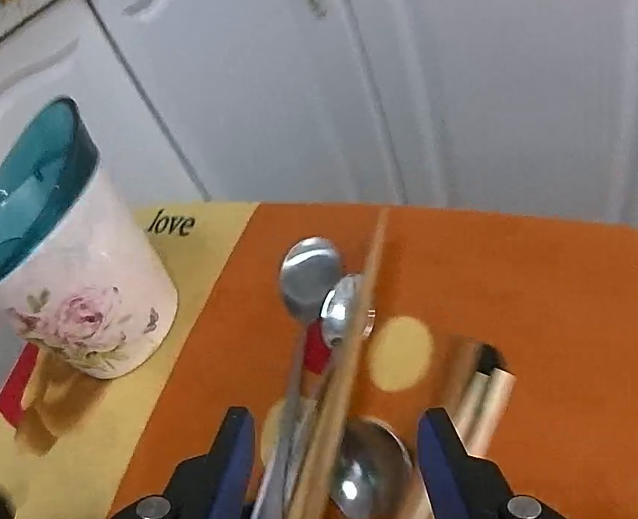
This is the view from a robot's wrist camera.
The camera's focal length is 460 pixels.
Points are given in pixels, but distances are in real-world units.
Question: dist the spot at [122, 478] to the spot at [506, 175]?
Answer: ~63.3 cm.

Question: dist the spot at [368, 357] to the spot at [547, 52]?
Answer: ~46.3 cm.

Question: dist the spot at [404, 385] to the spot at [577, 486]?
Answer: ~9.4 cm.

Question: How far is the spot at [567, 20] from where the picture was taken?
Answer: ~41.9 cm.

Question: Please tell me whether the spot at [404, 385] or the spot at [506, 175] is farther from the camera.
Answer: The spot at [506, 175].

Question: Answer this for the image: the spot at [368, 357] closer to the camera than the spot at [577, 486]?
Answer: No.

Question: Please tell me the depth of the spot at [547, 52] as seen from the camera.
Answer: ~46.4 cm.

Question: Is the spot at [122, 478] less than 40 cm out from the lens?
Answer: Yes.

